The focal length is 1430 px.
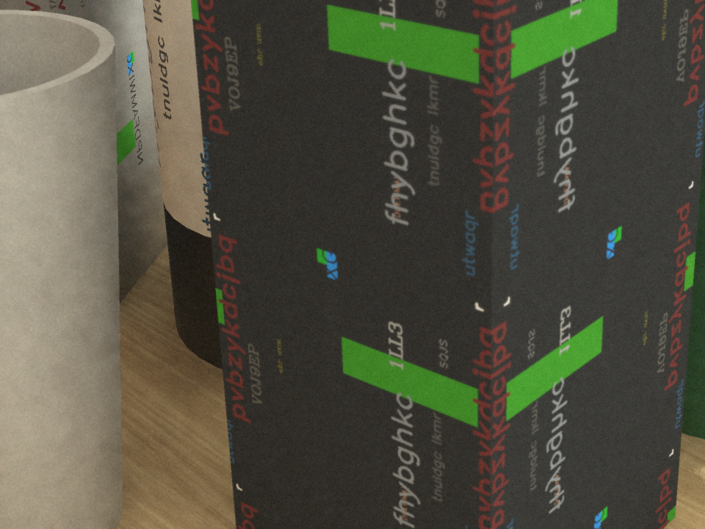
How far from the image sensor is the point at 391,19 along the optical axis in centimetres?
23.2

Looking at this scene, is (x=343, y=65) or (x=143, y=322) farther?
(x=143, y=322)

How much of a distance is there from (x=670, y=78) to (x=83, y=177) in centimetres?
11.4

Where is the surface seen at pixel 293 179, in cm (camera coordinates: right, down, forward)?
(-1.1, -1.5, 26.1)

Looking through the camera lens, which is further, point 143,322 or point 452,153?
point 143,322

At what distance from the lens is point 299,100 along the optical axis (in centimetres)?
25.3

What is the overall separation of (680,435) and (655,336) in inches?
1.34

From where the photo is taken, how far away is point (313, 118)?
252mm

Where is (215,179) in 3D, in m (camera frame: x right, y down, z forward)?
(-0.026, -0.016, 0.276)

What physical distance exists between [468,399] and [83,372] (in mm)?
90

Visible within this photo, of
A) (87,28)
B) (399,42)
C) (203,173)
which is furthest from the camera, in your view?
(203,173)

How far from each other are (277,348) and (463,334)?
0.161 ft

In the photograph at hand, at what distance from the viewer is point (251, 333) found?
0.285 metres

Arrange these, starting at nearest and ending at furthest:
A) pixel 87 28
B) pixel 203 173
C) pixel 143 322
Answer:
pixel 87 28 → pixel 203 173 → pixel 143 322

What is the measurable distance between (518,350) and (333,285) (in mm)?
37

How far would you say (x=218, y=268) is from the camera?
0.935 feet

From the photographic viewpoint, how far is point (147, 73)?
43.9 centimetres

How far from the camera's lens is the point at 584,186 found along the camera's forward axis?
0.253 meters

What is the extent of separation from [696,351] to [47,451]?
0.509 feet

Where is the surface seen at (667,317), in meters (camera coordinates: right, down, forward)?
(0.065, 0.011, 0.293)

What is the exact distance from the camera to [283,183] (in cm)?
26.3

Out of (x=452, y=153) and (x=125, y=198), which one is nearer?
(x=452, y=153)

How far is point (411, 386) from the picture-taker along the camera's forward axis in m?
0.260
